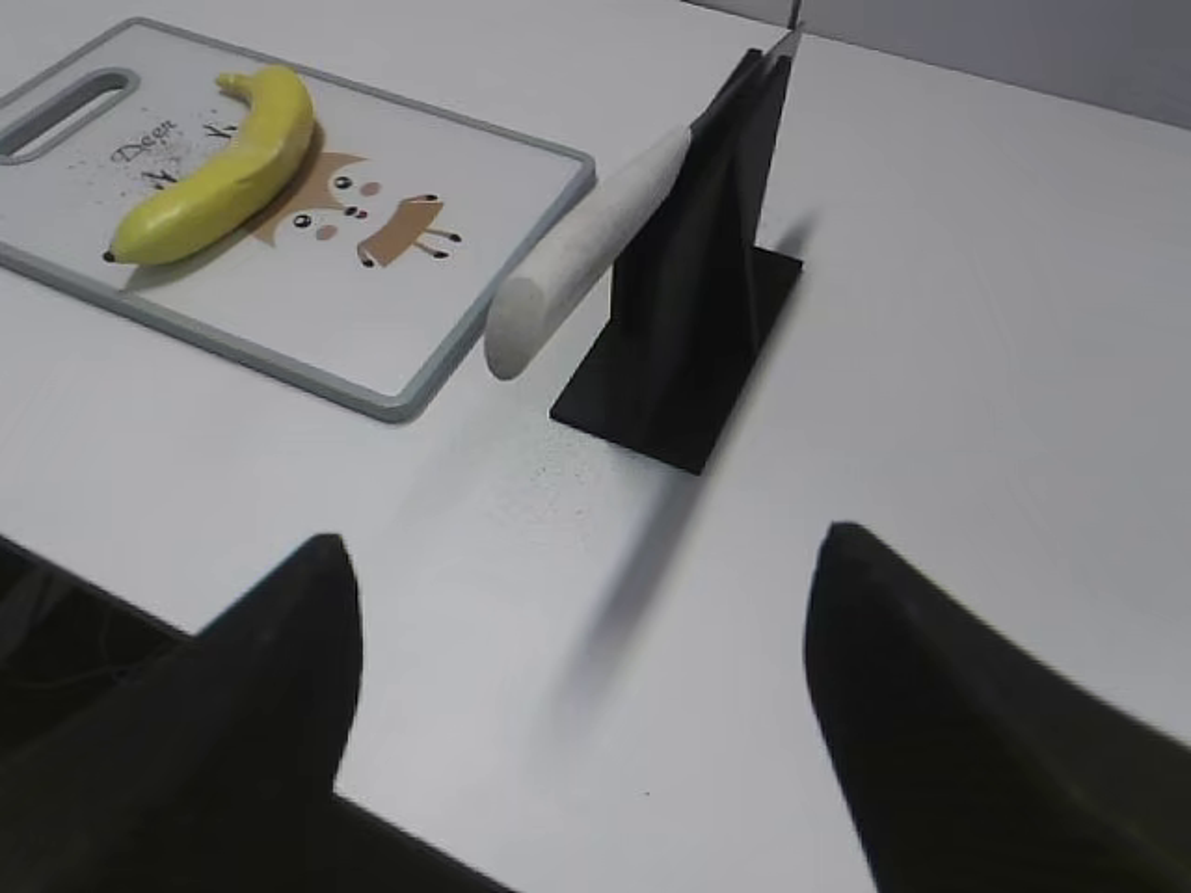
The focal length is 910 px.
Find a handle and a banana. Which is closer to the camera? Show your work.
Handle: pixel (564, 265), depth ≈ 27.7 cm
Banana: pixel (200, 209), depth ≈ 48.1 cm
Compare the depths: 27.7 < 48.1
Closer: handle
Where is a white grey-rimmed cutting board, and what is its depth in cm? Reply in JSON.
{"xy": [354, 289], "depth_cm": 48.3}
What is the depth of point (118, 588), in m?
0.381
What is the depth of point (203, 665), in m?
0.085
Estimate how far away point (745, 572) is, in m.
0.389
